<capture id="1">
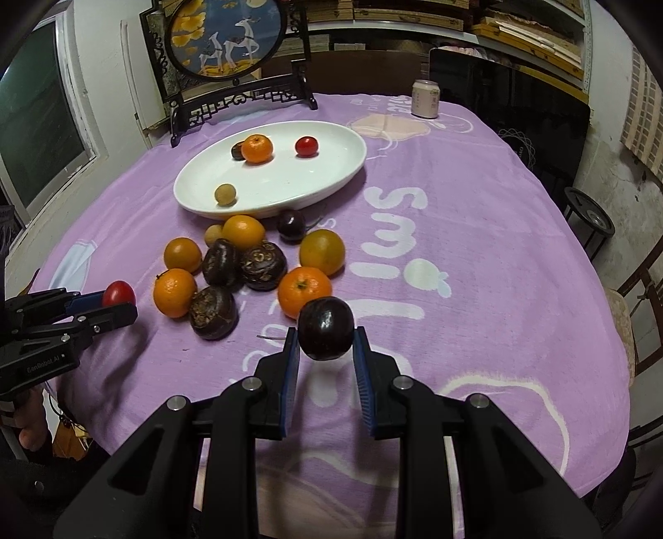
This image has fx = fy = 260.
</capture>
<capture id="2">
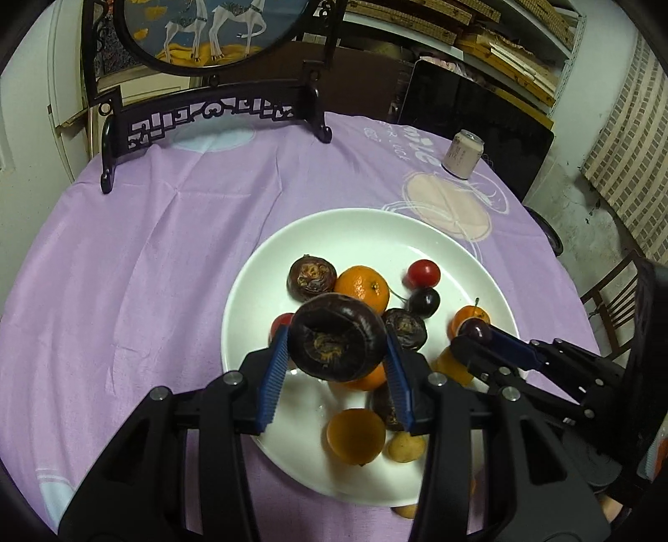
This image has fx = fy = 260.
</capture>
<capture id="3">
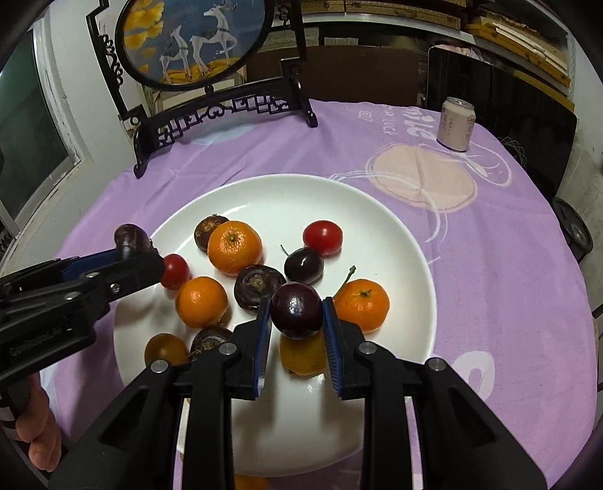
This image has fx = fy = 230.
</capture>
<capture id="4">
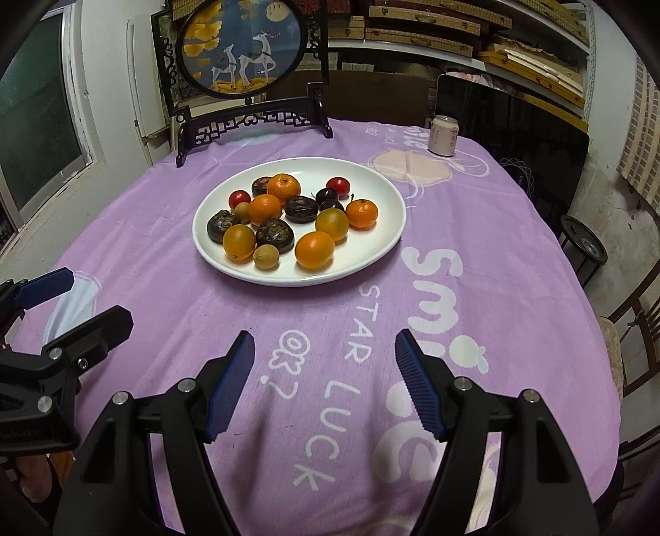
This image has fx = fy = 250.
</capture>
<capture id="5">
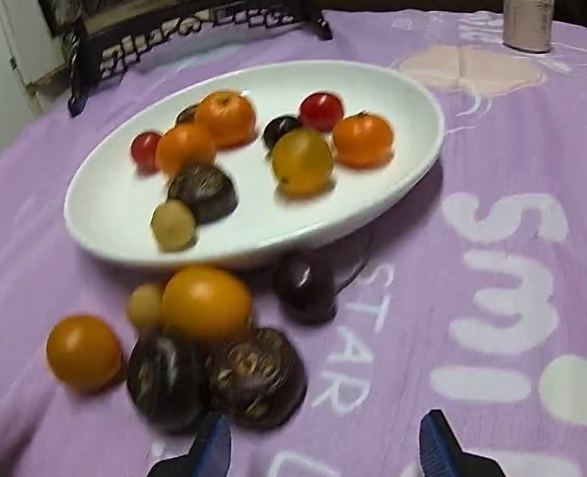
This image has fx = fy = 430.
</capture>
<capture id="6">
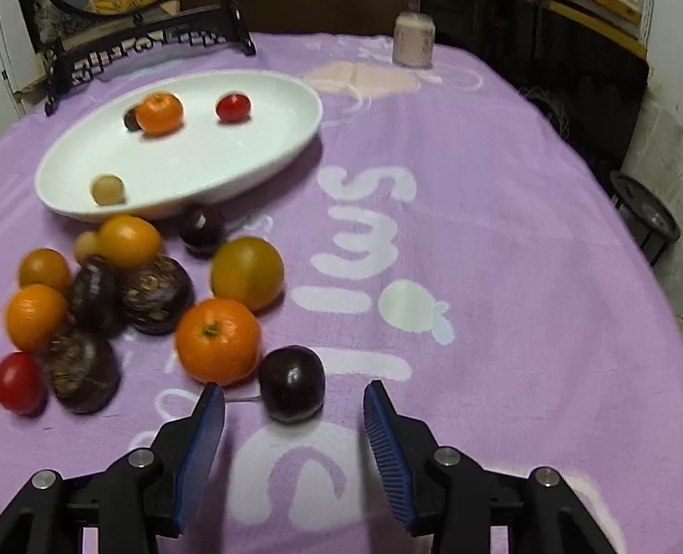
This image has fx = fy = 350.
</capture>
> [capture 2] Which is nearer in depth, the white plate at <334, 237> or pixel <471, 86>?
white plate at <334, 237>
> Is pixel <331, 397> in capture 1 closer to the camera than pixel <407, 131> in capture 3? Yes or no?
Yes.
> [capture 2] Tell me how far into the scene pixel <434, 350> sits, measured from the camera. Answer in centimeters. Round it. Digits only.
20
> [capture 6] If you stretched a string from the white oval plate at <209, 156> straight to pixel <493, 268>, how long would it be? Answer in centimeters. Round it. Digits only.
23
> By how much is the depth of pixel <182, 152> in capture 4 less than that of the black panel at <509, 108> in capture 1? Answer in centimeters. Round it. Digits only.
106
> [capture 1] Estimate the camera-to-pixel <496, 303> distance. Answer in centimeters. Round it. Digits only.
17
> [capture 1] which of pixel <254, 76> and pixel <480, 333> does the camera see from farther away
pixel <254, 76>
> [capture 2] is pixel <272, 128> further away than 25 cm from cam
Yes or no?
Yes.
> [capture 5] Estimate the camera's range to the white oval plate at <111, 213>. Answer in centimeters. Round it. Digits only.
28
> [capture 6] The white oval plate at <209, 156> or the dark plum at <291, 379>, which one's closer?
dark plum
